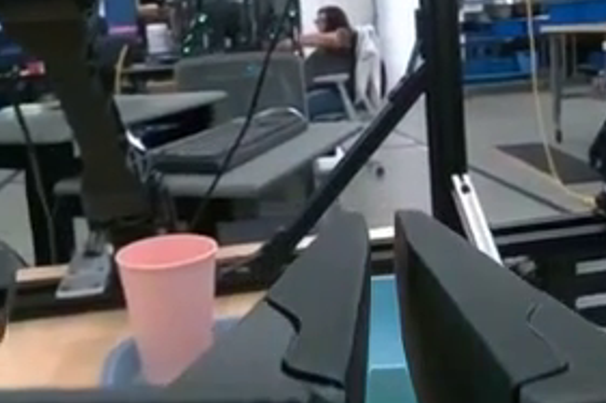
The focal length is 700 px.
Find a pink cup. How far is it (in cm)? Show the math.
Pixel: (169, 341)
Edges: (130, 316), (212, 299)
Span in pixels = sqrt((212 - 130)**2 + (316 - 299)**2) = 84 px
Physical span ~ 6.7 cm
Depth = focal length * physical span / span in pixels = 700 * 6.7 / 84 = 55.8 cm
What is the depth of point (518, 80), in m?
5.877
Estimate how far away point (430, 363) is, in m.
0.086
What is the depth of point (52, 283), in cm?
80.5
